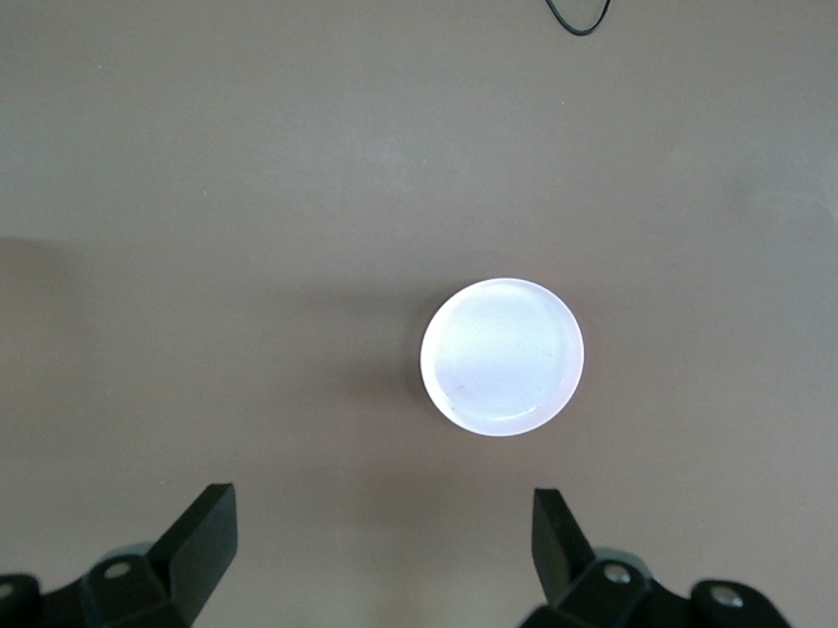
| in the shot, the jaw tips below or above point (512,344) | below |
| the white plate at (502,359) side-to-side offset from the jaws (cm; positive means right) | +10.7 |
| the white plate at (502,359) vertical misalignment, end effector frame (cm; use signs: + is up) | -3.9 |
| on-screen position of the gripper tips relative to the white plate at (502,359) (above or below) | below |
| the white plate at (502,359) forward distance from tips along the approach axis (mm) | 423 |
